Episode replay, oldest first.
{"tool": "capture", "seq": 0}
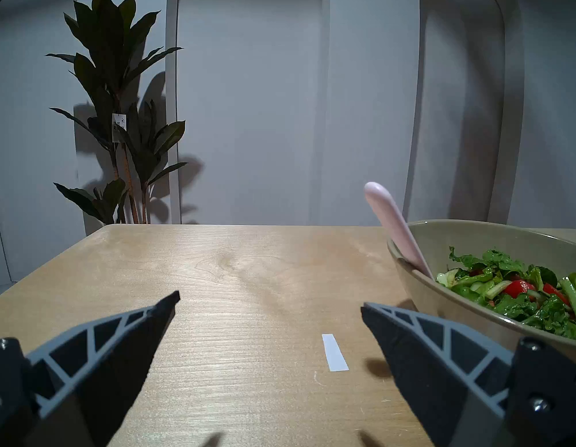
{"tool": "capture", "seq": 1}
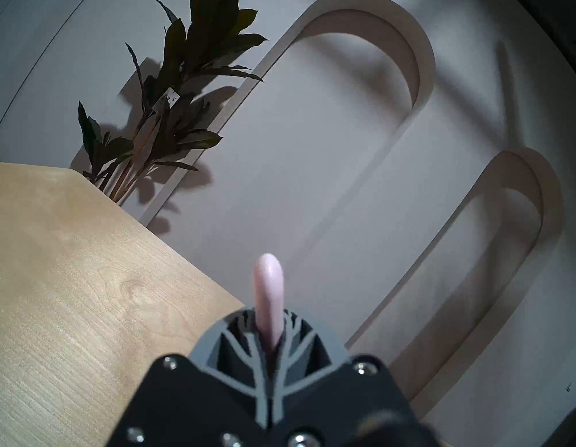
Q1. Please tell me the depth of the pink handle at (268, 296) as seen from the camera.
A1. The camera is 10.0 centimeters from the pink handle at (268, 296).

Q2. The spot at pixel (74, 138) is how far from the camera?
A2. Approximately 159.1 centimeters.

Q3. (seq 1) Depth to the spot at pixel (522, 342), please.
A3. Close to 179.8 centimeters.

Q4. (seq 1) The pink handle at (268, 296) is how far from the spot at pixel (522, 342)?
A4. They're about 259.6 centimeters apart.

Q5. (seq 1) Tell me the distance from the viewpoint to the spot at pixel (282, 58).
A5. That's 167.5 centimeters.

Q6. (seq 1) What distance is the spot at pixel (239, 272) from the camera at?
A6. 177.9 centimeters.

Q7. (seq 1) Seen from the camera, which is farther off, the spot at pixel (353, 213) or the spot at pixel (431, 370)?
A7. The spot at pixel (431, 370), I'd say.

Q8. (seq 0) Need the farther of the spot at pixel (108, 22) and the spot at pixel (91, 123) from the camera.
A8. The spot at pixel (91, 123) is further.

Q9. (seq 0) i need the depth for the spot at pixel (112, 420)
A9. About 6.5 centimeters from the camera.

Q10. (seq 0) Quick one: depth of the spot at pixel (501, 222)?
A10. About 198.7 centimeters.

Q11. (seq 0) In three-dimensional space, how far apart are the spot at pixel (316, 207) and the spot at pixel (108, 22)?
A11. Straight line: 142.9 centimeters.

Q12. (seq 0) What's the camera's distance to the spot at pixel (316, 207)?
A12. About 179.4 centimeters from the camera.

